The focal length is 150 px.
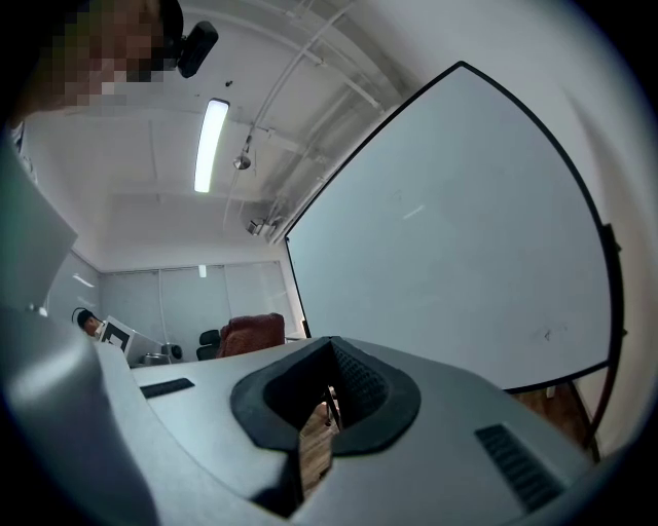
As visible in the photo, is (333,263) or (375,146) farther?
(333,263)

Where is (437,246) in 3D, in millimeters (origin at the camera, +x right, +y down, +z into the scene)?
(276, -42, 356)

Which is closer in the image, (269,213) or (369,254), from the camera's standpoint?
(369,254)

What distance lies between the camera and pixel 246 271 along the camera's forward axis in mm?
2675

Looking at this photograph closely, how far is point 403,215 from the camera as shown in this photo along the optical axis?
0.419m

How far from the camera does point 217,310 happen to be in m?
2.172

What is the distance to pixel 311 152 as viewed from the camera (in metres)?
2.167

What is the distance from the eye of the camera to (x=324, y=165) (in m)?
2.293

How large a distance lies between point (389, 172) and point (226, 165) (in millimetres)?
2712

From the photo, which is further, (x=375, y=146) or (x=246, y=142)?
(x=246, y=142)

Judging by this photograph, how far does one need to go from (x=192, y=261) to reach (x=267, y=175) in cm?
200.5

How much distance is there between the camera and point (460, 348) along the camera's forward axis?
0.310 m

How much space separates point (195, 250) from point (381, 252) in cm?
305.0

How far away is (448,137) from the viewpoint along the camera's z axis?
0.925 ft

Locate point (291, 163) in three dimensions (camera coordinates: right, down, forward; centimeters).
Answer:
(-69.5, -173.1, 242.4)

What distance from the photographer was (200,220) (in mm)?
2363

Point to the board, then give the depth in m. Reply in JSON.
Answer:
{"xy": [452, 248], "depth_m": 0.326}

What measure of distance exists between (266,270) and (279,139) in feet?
7.477
